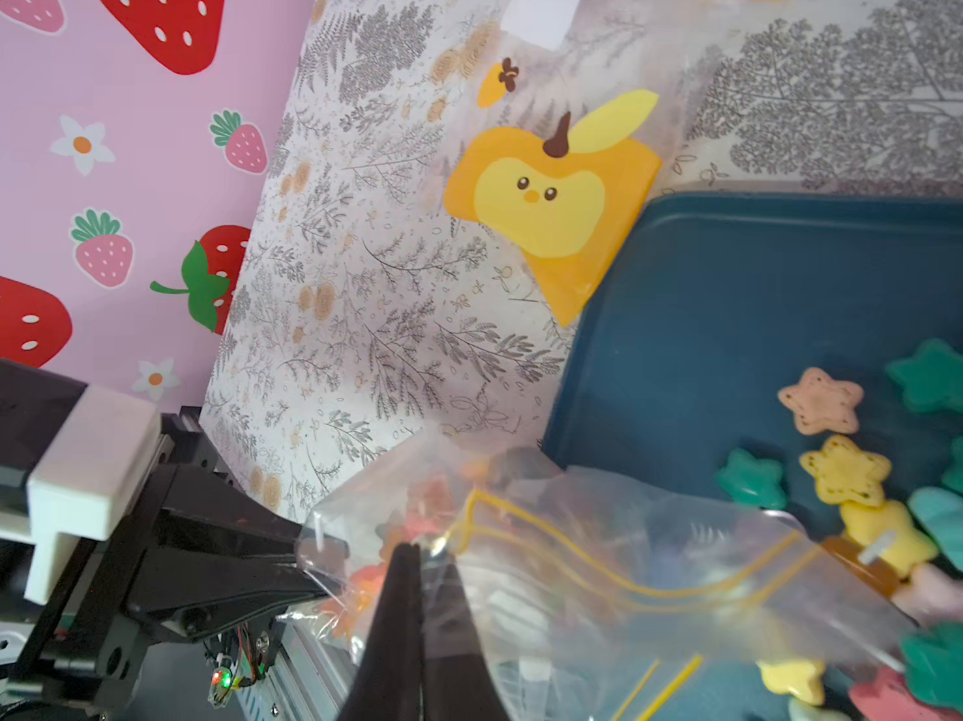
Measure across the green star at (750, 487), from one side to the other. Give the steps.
True span ≈ 1.9 cm
Edge pixels: (745, 505), (761, 458)
Apparent span = sqrt((761 - 745)^2 + (505 - 458)^2) = 50 px
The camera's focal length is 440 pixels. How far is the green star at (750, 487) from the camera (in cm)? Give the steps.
Depth = focal length * true span / apparent span = 440 * 1.9 / 50 = 16.7 cm
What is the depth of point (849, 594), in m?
0.160
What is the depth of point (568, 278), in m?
0.246
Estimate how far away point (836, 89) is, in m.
0.196
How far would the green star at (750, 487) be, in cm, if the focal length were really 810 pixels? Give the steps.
Depth = focal length * true span / apparent span = 810 * 1.9 / 50 = 30.8 cm
